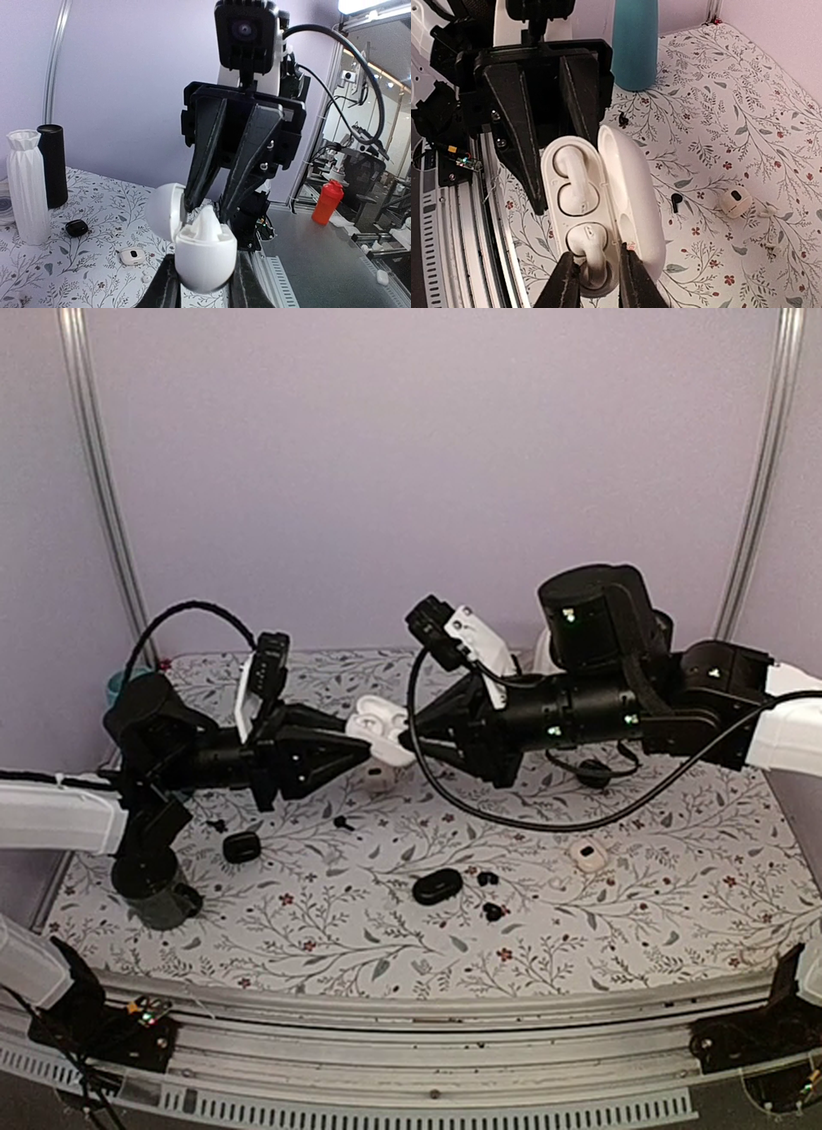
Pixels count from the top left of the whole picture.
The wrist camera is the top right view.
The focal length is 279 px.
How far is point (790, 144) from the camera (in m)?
0.456
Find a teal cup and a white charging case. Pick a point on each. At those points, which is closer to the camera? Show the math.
Teal cup: at (635, 35), depth ≈ 47.8 cm
White charging case: at (602, 202), depth ≈ 10.1 cm
Depths: 10.1 < 47.8
Answer: white charging case
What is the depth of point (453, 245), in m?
0.383
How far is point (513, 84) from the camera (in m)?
0.136
